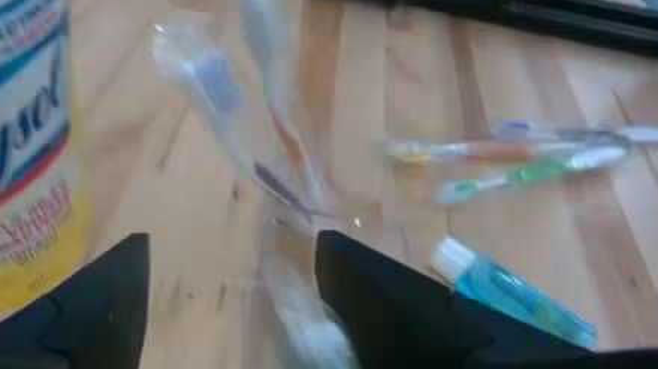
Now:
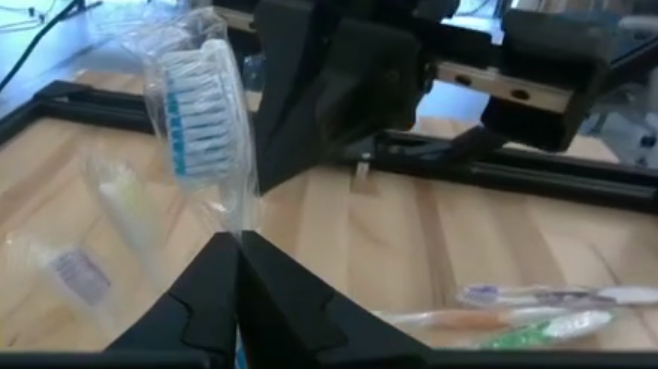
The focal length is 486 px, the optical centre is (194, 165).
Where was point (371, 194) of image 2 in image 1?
[407, 30]
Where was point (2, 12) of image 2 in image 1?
out of view
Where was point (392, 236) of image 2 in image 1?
[427, 73]
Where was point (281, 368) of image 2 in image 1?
on the gripper
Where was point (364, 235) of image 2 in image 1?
[400, 70]
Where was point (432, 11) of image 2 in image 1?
moved
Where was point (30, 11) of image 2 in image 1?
out of view
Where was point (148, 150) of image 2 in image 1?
out of view
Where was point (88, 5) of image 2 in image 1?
out of view
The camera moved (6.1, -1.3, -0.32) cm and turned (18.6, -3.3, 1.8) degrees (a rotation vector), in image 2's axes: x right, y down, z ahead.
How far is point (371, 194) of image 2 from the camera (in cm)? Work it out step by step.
In image 1: (407, 30)
Lens distortion: small
Without the rotation = (407, 30) rotated by (-18.6, 3.3, -1.8) degrees = (431, 183)
Parallax in x = 431 - 371 = 60 px
Pixels from centre = 431 - 194 = 237 px
Depth = (focal length · move right - pixels from centre · move ahead) / parallax = (486 · 6.1 - 237 · (-0.32)) / 60 = (2964.6 - (-75.84)) / 60 = 3040.44 / 60 = 50.7 cm
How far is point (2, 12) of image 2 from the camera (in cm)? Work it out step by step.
In image 1: out of view, so can't triangulate
Depth ≈ 425.2 cm
